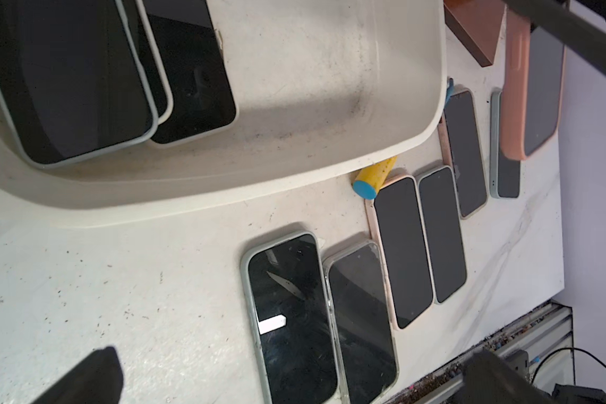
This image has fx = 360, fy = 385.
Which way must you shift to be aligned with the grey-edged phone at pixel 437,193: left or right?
right

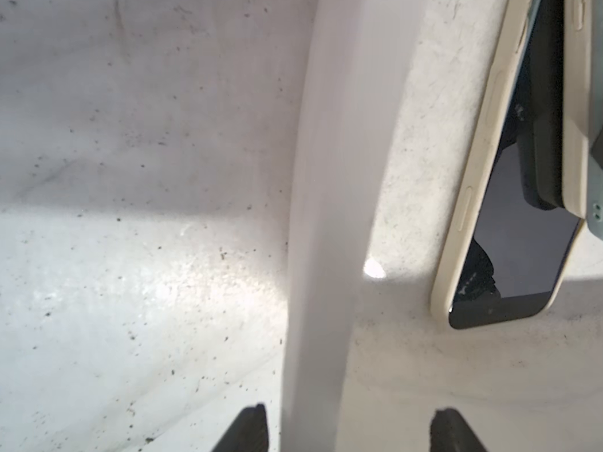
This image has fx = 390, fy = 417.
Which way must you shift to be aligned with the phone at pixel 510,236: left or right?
right

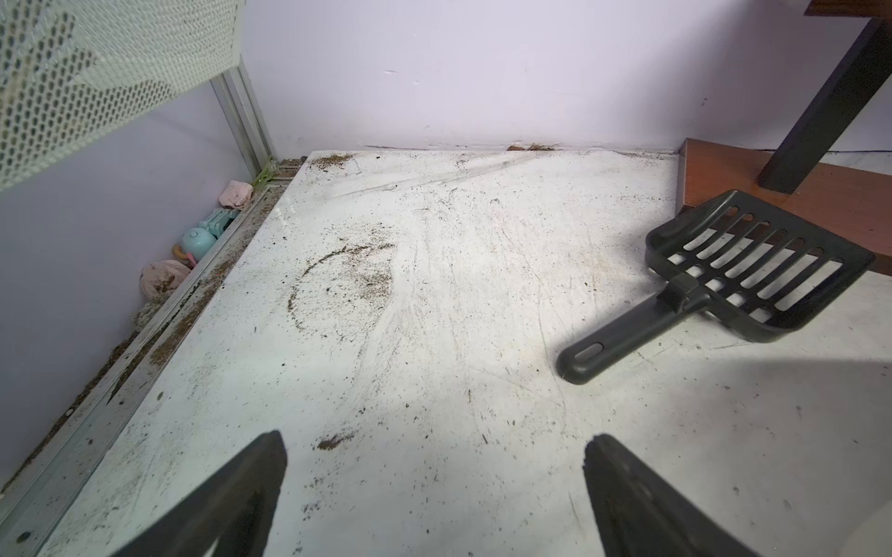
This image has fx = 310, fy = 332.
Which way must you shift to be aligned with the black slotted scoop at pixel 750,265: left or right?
right

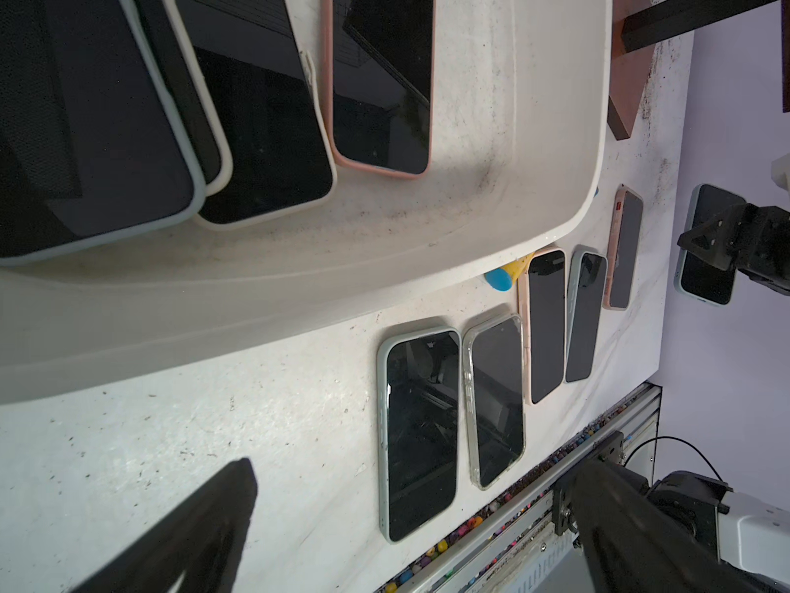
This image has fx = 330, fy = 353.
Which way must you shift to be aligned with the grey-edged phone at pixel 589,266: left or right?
right

